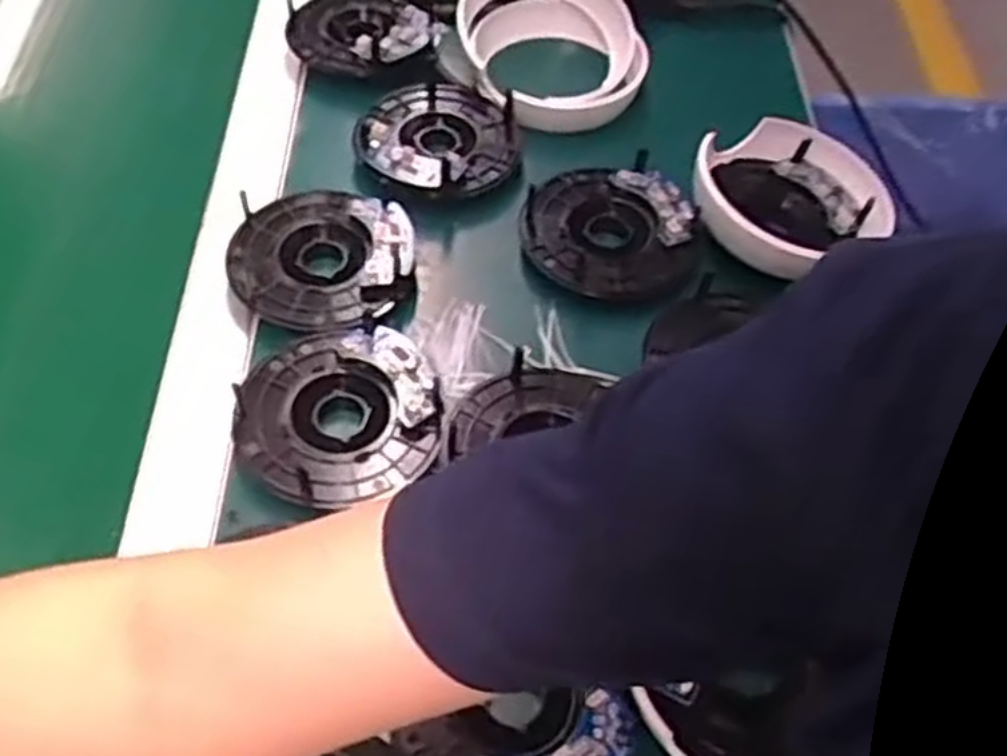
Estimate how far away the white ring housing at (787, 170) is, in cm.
59.0
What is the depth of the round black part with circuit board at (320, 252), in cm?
54.4
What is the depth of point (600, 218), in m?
0.57
